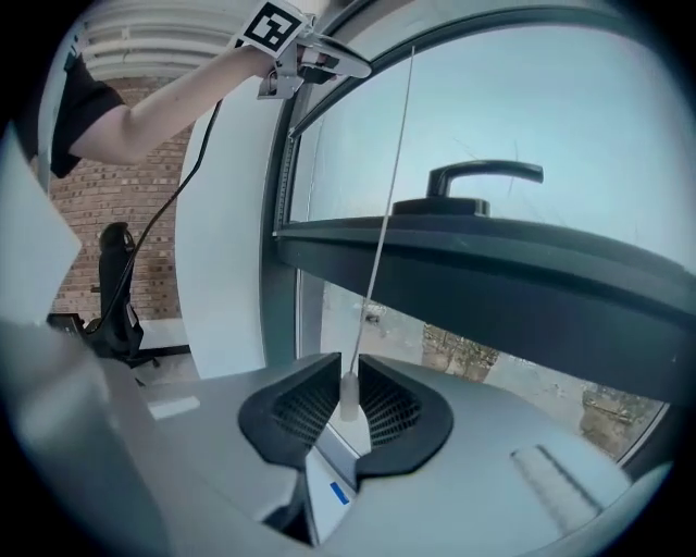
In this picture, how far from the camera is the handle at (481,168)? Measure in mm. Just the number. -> 128
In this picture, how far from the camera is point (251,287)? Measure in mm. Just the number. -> 458
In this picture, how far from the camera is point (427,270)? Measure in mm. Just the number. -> 147
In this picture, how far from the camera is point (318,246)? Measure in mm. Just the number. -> 294
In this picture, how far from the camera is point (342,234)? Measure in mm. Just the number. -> 234
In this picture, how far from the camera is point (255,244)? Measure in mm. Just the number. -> 436
